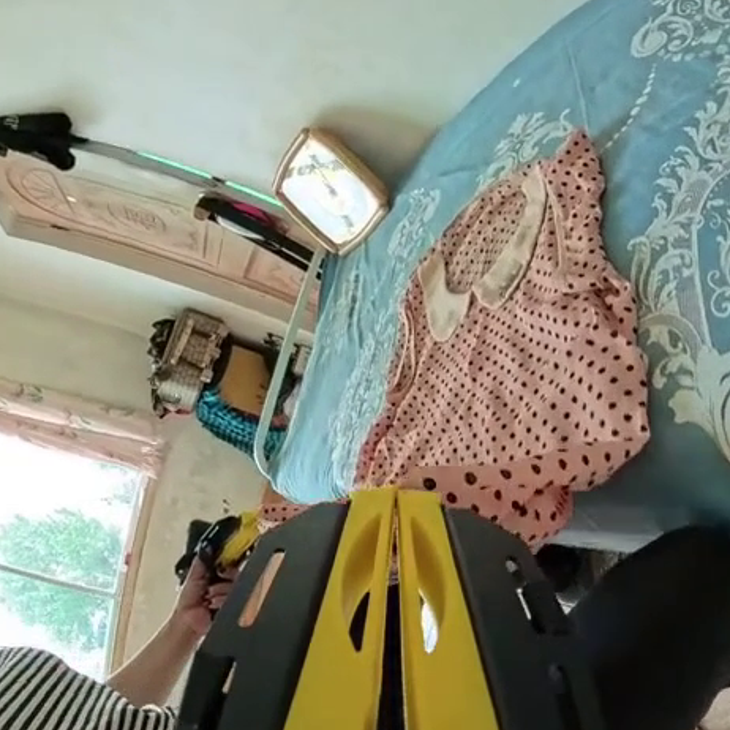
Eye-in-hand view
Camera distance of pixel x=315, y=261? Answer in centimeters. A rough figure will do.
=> Around 202 centimeters.
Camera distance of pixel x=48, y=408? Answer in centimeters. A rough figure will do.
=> Around 352 centimeters.
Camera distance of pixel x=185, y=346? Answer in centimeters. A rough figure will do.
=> Around 324 centimeters.
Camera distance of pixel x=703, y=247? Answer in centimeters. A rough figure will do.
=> Around 39 centimeters.
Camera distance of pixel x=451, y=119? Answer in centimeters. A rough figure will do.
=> Around 138 centimeters.
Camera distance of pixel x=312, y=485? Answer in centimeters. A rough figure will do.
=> Around 126 centimeters.
